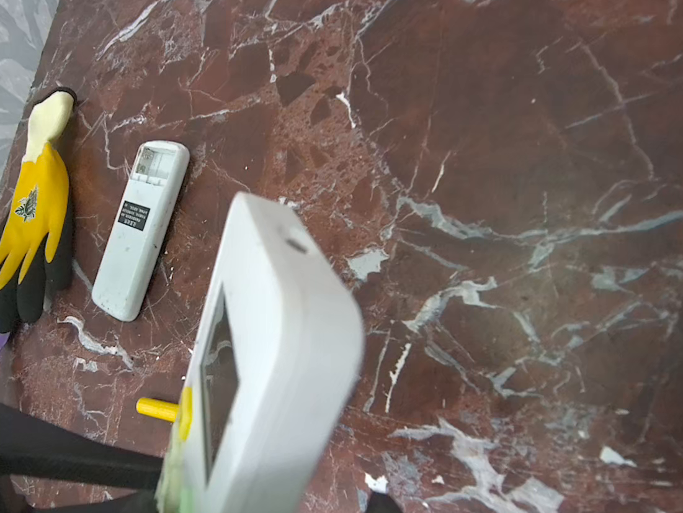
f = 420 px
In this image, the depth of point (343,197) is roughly 245 mm.
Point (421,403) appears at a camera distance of 200 mm.
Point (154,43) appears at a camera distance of 382 mm.
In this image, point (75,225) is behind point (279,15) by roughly 67 mm.
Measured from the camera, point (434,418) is 196 mm away.
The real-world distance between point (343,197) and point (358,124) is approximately 42 mm.
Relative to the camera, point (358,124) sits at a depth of 254 mm.
